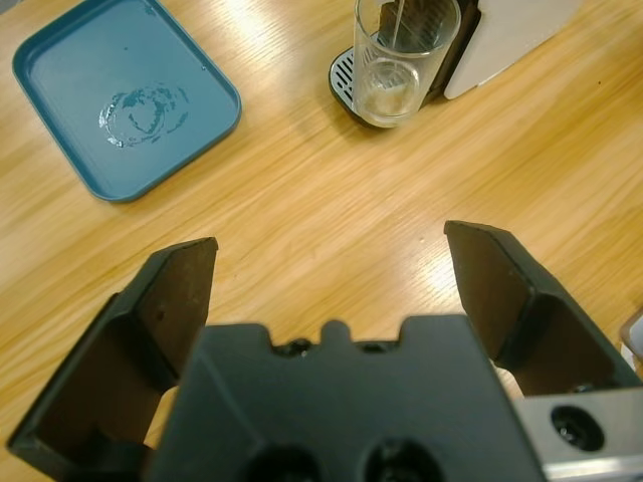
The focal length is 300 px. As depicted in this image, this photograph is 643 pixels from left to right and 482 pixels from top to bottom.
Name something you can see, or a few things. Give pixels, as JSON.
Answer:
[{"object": "glass", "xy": [406, 55]}]

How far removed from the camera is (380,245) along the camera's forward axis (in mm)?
283

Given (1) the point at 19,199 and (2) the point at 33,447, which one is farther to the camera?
(1) the point at 19,199

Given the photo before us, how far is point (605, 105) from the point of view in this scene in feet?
1.02

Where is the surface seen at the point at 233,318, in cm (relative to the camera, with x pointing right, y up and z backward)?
(-8.6, -5.3, -27.0)

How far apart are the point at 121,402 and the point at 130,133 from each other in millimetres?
317

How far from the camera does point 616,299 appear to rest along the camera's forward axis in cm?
27.6

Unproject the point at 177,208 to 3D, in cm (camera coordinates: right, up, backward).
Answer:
(-14.5, 5.0, -28.7)

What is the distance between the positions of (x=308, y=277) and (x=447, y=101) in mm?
232

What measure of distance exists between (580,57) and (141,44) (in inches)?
19.00

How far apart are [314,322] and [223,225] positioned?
4.99 inches

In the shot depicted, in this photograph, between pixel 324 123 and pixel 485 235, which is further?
pixel 324 123

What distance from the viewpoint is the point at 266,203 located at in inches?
11.38

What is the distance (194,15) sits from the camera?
326 mm

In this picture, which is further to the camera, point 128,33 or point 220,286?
point 128,33

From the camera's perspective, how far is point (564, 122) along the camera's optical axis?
12.11 inches

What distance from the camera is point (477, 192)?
0.961 feet

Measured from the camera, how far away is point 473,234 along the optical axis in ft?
0.33
